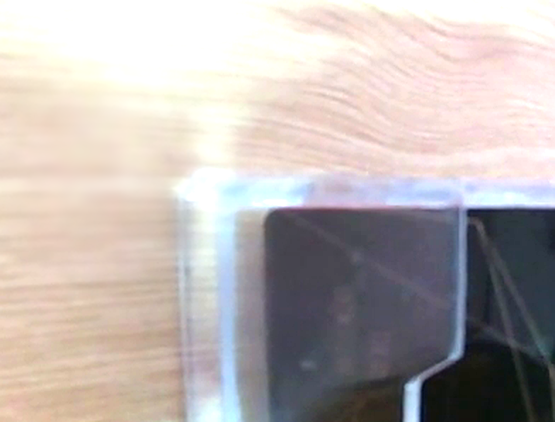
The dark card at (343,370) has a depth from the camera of 85 mm.
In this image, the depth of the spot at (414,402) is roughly 81 mm.
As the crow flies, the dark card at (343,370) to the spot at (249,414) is 26 mm.
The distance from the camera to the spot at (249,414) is 102 mm.
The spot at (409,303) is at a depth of 81 mm.
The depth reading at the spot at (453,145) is 144 mm.
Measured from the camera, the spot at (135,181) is 97 mm away.
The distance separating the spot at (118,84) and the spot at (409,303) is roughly 58 mm.
